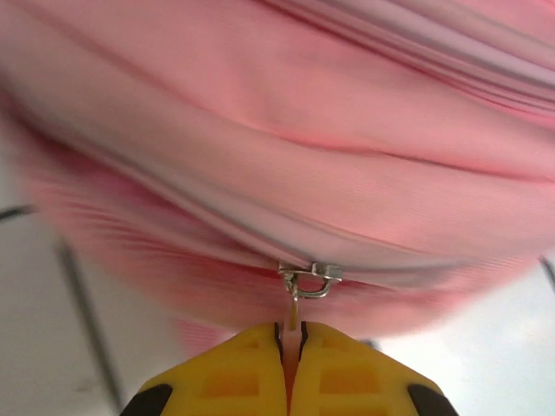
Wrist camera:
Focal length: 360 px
the spot at pixel (65, 150) depth value (m): 0.13
real distance the spot at pixel (390, 269) to the spot at pixel (58, 50) (m): 0.15
the spot at pixel (489, 317)/the spot at pixel (58, 50) closer to camera: spot at pixel (58, 50)
